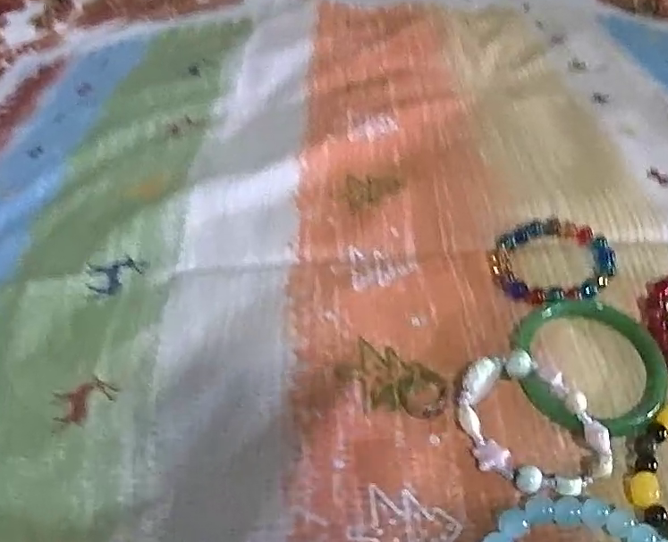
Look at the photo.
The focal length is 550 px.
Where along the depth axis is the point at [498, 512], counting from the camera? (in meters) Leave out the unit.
0.182

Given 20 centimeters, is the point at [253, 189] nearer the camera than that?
No.

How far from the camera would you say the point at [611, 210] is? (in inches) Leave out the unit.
11.6

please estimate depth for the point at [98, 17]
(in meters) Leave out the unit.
0.653

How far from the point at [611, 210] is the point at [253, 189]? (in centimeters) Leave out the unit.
21.2

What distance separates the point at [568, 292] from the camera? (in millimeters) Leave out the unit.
254

